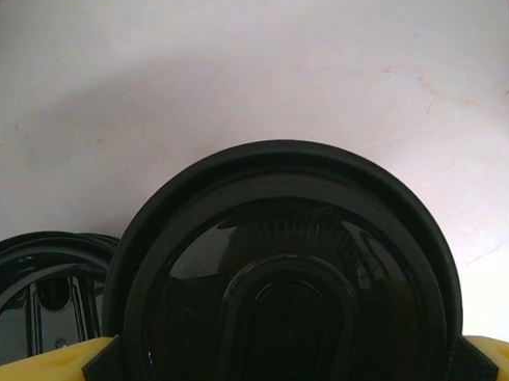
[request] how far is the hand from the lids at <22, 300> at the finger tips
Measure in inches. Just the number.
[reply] 5.1
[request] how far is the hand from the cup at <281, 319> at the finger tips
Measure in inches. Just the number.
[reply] 0.4
